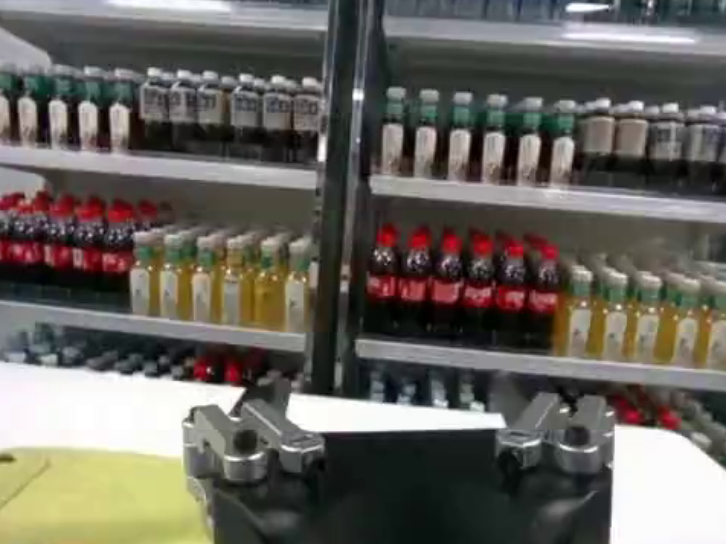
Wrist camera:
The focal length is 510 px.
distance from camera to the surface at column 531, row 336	109.0cm.
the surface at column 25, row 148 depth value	116.2cm.
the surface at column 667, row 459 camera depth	51.4cm.
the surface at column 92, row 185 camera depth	148.3cm.
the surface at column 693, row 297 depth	102.3cm.
